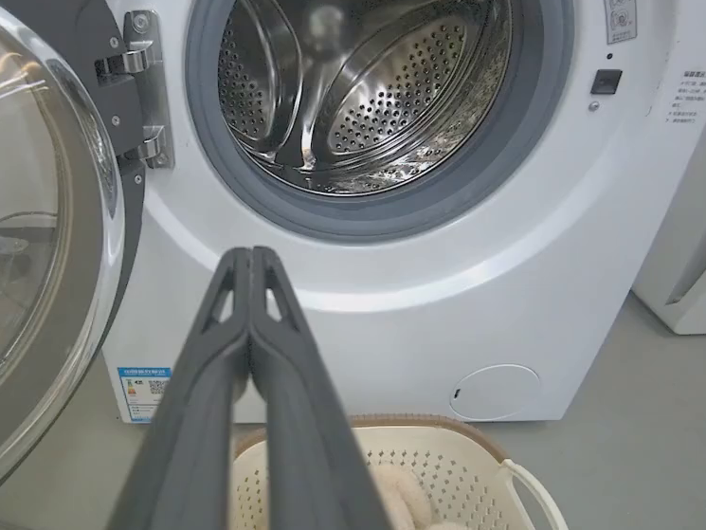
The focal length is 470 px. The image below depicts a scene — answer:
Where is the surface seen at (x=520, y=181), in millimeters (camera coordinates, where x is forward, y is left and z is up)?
(493, -163, 84)

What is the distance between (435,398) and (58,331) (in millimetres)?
483

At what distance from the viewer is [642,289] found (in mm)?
961

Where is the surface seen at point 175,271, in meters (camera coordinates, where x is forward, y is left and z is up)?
(0.469, 0.189, -0.009)

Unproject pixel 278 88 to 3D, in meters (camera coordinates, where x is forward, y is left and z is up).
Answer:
(0.744, 0.124, 0.294)

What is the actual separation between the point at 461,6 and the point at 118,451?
2.578 ft

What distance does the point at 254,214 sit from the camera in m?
0.470

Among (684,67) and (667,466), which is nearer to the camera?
(684,67)

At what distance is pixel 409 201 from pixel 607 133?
19.1cm

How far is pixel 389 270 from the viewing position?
52.9cm

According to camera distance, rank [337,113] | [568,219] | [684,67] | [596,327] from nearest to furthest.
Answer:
[684,67]
[568,219]
[596,327]
[337,113]

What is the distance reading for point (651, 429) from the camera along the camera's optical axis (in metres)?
0.744

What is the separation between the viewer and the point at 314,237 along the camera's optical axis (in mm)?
494

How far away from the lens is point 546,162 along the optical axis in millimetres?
486

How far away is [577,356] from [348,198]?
34.8cm

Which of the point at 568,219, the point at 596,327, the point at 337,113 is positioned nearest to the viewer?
the point at 568,219

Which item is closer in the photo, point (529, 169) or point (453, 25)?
point (529, 169)

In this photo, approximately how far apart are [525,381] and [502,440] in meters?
0.111

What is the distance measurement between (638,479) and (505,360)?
0.821 feet

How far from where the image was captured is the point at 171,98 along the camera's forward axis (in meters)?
0.385

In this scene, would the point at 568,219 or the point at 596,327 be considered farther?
the point at 596,327

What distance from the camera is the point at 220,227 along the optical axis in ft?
1.535

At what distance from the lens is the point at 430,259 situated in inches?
20.84
